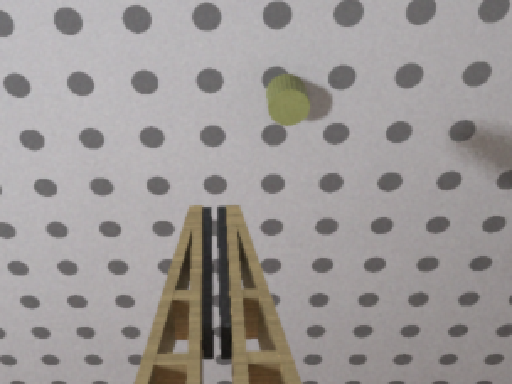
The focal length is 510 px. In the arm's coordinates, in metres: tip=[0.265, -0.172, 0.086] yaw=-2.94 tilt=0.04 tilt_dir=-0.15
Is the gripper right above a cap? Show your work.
Cap: pixel (287, 100)
Going straight down, the gripper lands at: (222, 27)
Gap right in the picture ≈ 0.026 m
Gap up in the picture ≈ -0.025 m
Picture right, in the arm's axes = (cos(yaw), sin(yaw)) = (cos(-2.94), sin(-2.94)) = (-0.980, -0.200)
Picture up, in the arm's axes = (-sin(yaw), cos(yaw)) = (0.200, -0.980)
Move = gap right × picture right + gap up × picture up = 0.026 × (-0.980, -0.200) + (-0.025) × (0.200, -0.980) = (-0.030, 0.019) m
Goal = tip + move = (0.265, -0.172) + (-0.030, 0.019) = (0.235, -0.153) m
Length of the move = √((-0.030)² + 0.019²) = 0.036 m
Lined up (within 0.02 m)? 0.036 ≥ 0.02, so no
